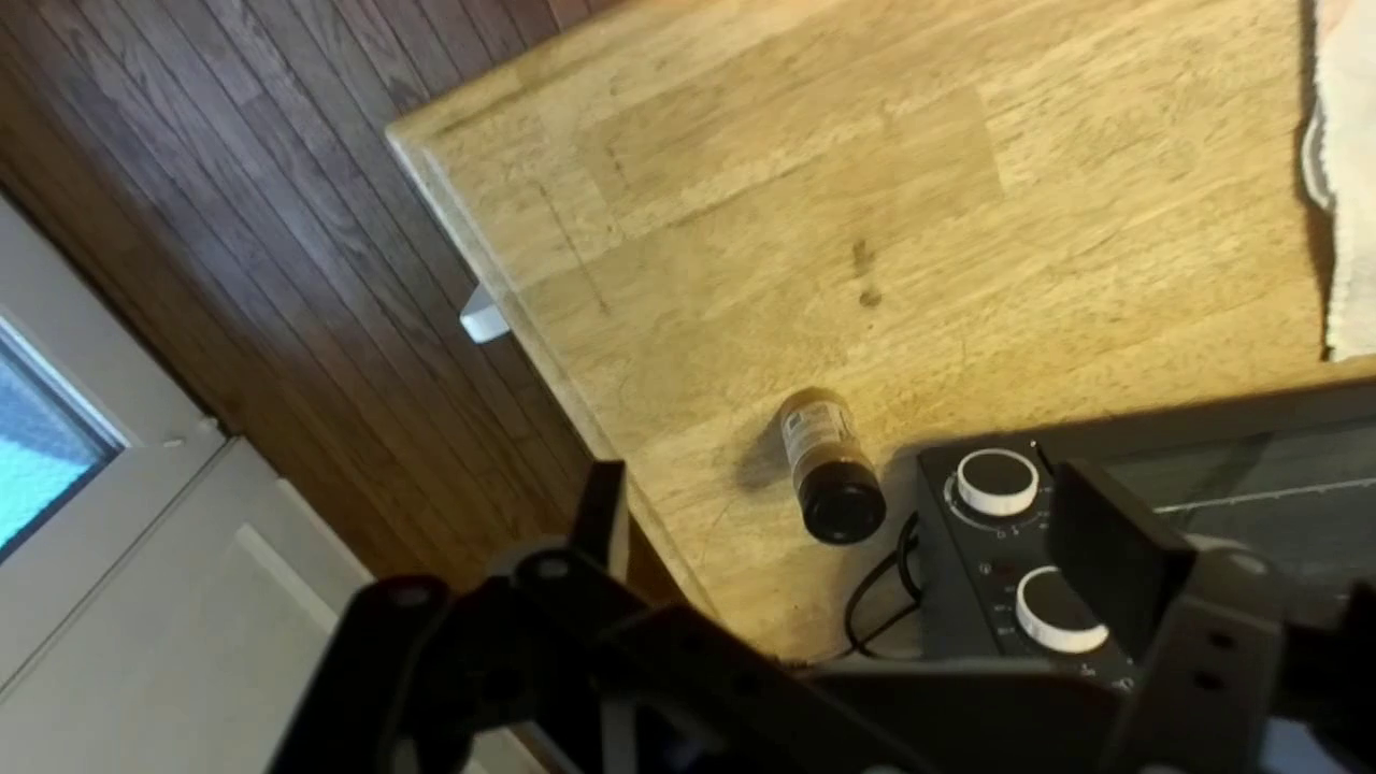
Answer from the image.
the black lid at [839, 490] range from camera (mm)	403
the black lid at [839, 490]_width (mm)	41
